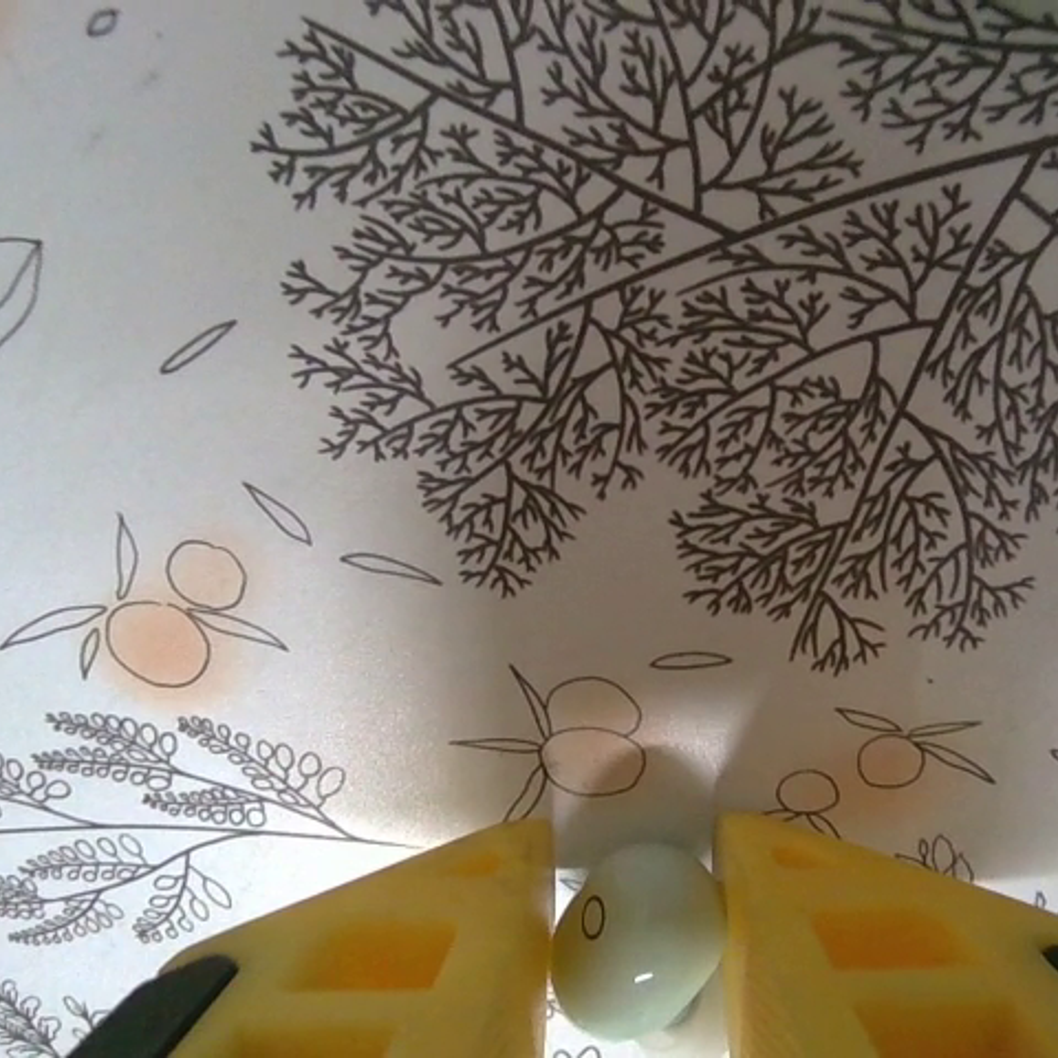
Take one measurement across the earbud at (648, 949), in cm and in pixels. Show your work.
Actual span ~ 1.6 cm
Opposite edges: (572, 902), (705, 984)
Span in pixels = sqrt((705 - 572)**2 + (984 - 902)**2) = 156 px
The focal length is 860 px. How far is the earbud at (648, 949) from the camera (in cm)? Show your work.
Distance = focal length * actual span / span in pixels = 860 * 1.6 / 156 = 8.8 cm
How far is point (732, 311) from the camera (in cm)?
7.2
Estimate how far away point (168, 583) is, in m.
0.088
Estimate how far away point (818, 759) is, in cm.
8.8
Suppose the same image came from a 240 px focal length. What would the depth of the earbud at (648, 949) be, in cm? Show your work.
Distance = focal length * actual span / span in pixels = 240 * 1.6 / 156 = 2.5 cm
